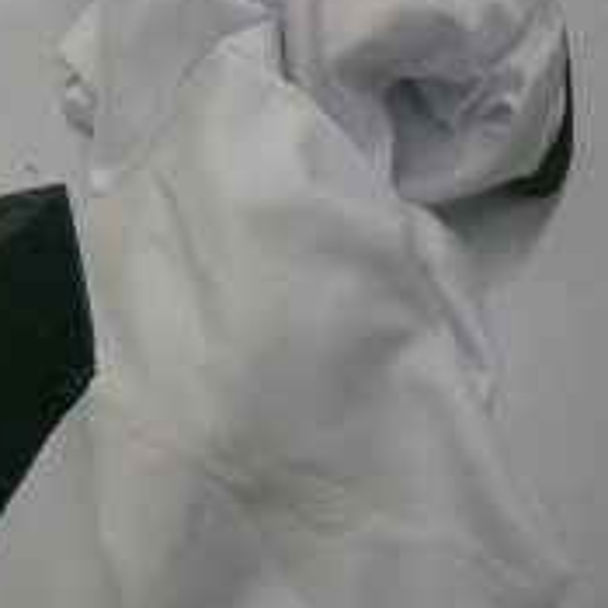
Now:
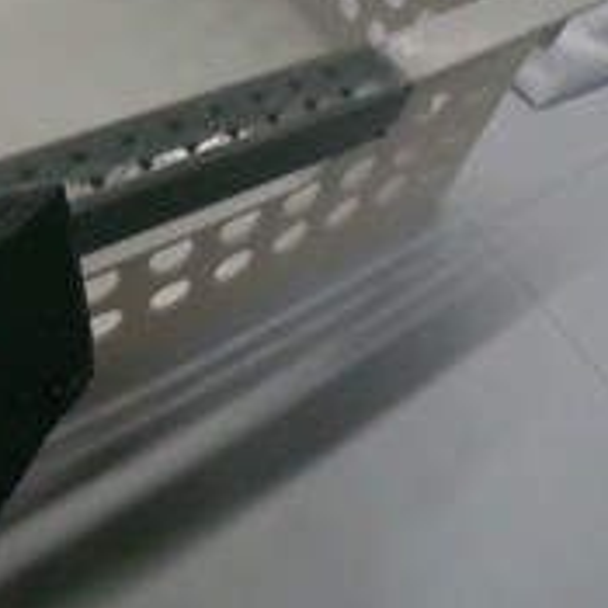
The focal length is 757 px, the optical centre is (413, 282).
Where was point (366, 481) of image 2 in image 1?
out of view
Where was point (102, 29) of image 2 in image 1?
out of view
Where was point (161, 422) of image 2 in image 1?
out of view
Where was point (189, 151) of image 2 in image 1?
moved
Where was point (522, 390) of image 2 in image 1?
out of view
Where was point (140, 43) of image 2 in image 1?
out of view
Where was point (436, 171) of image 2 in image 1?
out of view
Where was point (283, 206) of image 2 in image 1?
out of view
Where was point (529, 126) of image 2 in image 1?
out of view
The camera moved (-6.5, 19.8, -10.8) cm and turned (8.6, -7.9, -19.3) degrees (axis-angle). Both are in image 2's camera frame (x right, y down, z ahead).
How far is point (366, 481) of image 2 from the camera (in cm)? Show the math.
Match in image 1: out of view, so can't triangulate
Depth by eye ≈ 16.7 cm
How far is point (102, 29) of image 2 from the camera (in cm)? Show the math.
Match in image 1: out of view, so can't triangulate
Depth by eye ≈ 21.5 cm
